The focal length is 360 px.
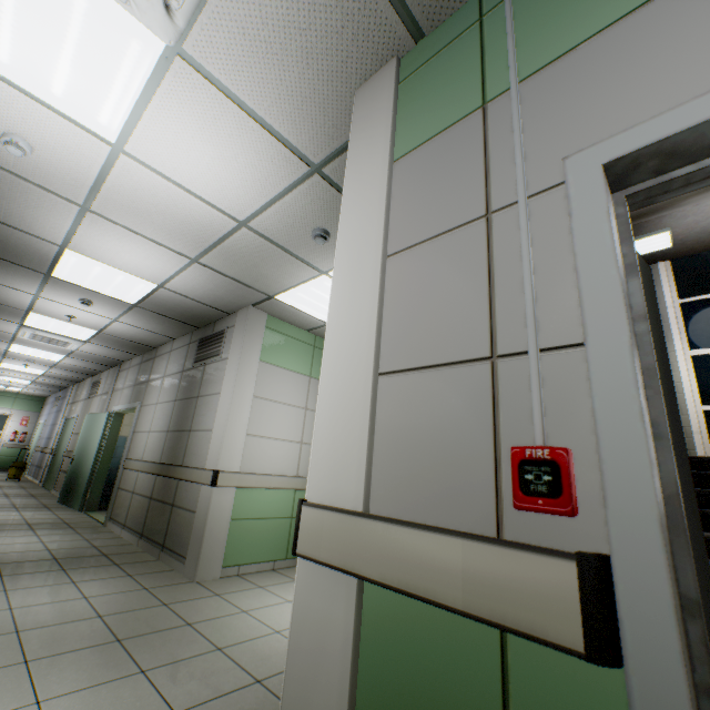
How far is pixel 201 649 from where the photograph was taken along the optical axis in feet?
8.14

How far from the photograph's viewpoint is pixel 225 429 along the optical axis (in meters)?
4.32

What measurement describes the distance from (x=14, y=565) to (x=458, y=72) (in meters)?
5.84

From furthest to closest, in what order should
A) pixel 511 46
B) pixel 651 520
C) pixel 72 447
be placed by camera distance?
pixel 72 447
pixel 511 46
pixel 651 520

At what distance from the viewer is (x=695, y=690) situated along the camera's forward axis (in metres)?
0.67

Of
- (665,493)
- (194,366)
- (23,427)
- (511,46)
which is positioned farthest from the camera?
(23,427)

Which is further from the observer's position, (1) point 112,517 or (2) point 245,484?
(1) point 112,517

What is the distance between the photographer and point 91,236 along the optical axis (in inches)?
142

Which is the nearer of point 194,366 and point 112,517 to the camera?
point 194,366

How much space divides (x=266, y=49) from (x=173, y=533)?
4996mm

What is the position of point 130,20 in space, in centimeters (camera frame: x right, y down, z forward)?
(-112, -166, 176)

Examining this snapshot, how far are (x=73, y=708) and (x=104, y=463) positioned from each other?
7007mm

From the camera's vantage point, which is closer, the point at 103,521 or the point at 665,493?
the point at 665,493

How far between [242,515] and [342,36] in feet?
15.0

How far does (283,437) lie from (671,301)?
21.6 ft

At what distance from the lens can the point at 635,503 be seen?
2.31 feet

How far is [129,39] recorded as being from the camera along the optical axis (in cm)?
185

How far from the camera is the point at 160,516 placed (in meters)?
4.87

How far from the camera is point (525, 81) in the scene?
123cm

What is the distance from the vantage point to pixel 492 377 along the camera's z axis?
100 centimetres

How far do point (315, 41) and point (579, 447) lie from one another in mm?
2150

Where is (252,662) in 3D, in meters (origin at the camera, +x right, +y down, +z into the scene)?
(-0.69, 2.06, 2.38)

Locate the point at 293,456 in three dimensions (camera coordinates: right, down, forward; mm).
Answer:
(-871, 1436, 5023)
